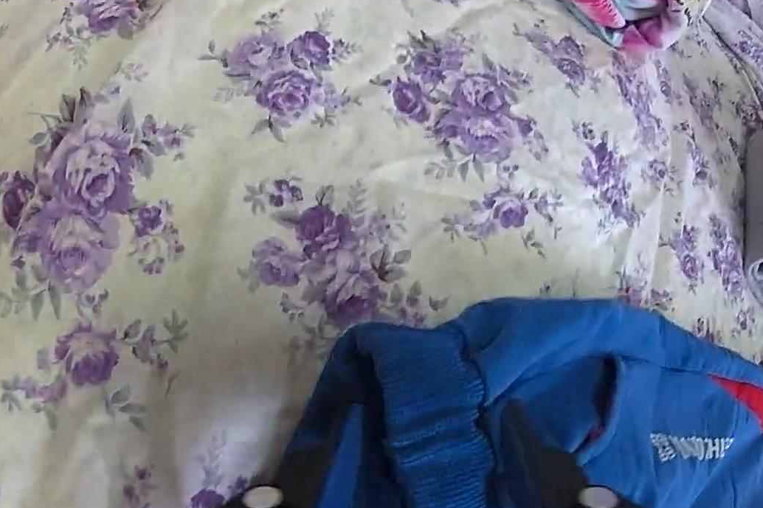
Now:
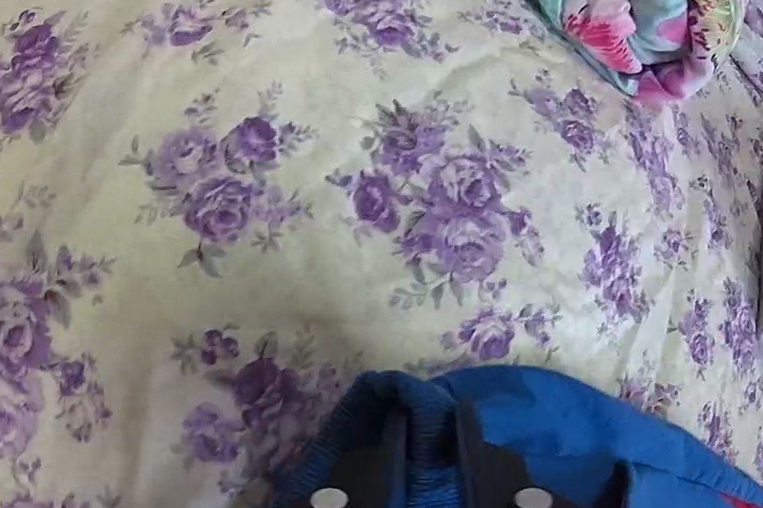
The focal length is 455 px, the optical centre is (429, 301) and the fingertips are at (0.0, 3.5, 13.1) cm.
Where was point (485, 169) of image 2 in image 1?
[496, 85]
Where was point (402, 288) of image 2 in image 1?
[435, 162]
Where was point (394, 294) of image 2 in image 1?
[428, 166]
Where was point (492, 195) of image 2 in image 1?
[503, 104]
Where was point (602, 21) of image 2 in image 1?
out of view
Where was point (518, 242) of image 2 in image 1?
[526, 141]
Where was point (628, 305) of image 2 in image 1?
[621, 211]
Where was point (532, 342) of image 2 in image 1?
[542, 220]
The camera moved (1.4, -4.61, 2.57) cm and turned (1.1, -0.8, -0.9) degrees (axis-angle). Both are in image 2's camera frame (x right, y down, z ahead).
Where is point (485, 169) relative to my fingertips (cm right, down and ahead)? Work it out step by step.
In image 1: (496, 85)
Lens distortion: too large to triangulate
Estimated depth ≈ 17.1 cm
Right of the camera ≈ 2.2 cm
Down from the camera ≈ -5.1 cm
From the fingertips = (right, down, depth) - fingertips = (2.2, -5.1, 17.1) - (0.0, 3.5, 13.1) = (2.2, -8.6, 4.0) cm
Between the fingers? no
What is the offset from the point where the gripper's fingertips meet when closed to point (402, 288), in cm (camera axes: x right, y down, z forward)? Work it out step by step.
In image 1: (435, 162)
Lens distortion: small
Corrected for the turn = (435, 162) rotated by (-1.1, 0.8, 0.9) degrees = (443, 172)
Parallax in y = 172 - 288 = -116 px
Pixels from centre = 172 - 301 = -129 px
Depth = (focal length * move down - pixels from centre * move ahead) / parallax = (455 * (-4.61) - (-129) * 2.57) / (-116) = (-2097.55 - (-331.53)) / (-116) = -1766.02 / (-116) = 15.2 cm
Right of the camera = (x - centre x) * depth / focal length = (402 - 429) * 15.2 / 455 = -0.9 cm
Down from the camera = (y - centre y) * depth / focal length = (288 - 301) * 15.2 / 455 = -0.4 cm
From the fingertips = (right, down, depth) - fingertips = (-0.9, -0.4, 15.2) - (0.0, 3.5, 13.1) = (-0.9, -3.9, 2.1) cm
Between the fingers? no
